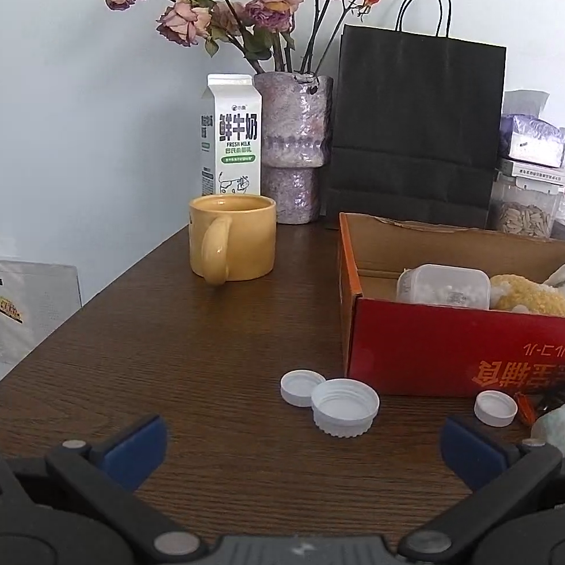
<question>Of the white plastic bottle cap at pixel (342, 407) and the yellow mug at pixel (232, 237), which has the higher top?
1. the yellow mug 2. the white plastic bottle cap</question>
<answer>1</answer>
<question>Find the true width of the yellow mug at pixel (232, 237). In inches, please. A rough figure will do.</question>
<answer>4 in.</answer>
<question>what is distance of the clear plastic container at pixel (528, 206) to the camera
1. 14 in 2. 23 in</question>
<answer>2</answer>
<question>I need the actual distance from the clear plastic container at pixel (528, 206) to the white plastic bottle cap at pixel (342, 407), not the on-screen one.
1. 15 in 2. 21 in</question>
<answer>2</answer>
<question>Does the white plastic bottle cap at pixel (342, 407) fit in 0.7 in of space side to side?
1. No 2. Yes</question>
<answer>1</answer>
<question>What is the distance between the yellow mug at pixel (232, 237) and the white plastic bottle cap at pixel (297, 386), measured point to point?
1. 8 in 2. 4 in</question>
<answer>1</answer>
